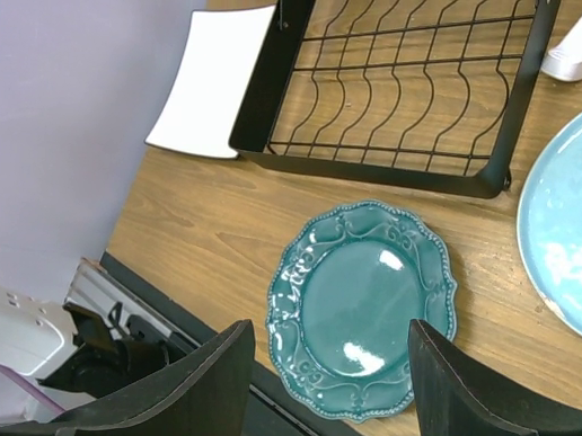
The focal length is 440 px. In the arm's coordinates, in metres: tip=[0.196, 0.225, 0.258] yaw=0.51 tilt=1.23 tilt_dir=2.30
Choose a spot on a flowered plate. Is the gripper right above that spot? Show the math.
Flowered plate: at (364, 270)
Spot straight below the gripper: (503, 370)
Gap right in the image ≈ -0.116 m
Gap up in the image ≈ 0.099 m
Image right, in the arm's axes = (cos(yaw), sin(yaw)) = (cos(0.51), sin(0.51)) = (0.873, 0.488)
Image up, in the arm's axes = (-sin(yaw), cos(yaw)) = (-0.488, 0.873)
Move = gap right × image right + gap up × image up = -0.116 × (0.873, 0.488) + 0.099 × (-0.488, 0.873) = (-0.150, 0.030) m
Target = tip + move = (0.196, 0.225) + (-0.150, 0.030) = (0.046, 0.255) m
Distance to move = √((-0.150)² + 0.030²) = 0.153 m
Lined up (within 0.02 m)? 0.153 ≥ 0.02, so no
